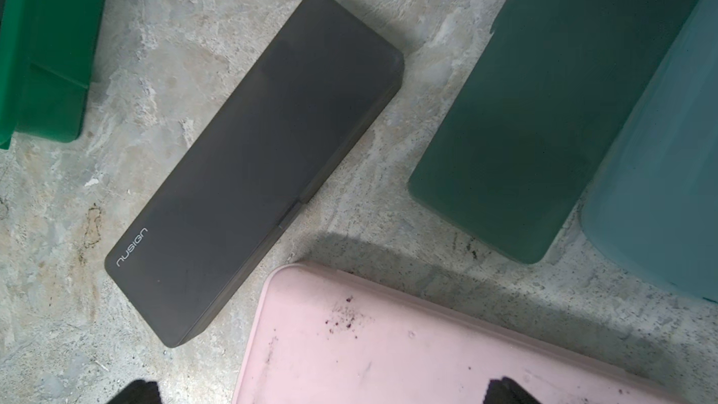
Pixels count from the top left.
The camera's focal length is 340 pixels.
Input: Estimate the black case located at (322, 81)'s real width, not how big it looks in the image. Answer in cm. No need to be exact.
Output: 7 centimeters
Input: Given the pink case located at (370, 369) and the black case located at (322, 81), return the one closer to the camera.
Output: The pink case
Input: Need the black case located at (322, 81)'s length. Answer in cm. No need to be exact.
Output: 19 centimeters
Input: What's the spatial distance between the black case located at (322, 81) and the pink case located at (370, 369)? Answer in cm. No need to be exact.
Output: 14 centimeters
